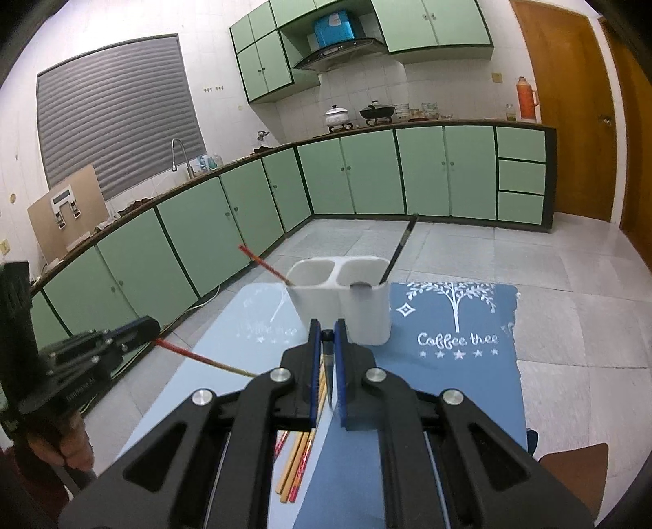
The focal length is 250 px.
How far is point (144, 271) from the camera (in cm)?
118.5
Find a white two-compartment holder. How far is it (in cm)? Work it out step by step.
Location: (322, 292)
Opposite edges: (292, 301), (388, 300)
Span in the image = √((388 - 292)² + (301 - 300)²) = 96 px
Real span ≈ 13.9 cm
Depth = focal length · real span / span in the image = 250 · 13.9 / 96 = 36.2 cm
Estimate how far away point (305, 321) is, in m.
0.388
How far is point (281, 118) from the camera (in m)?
2.553
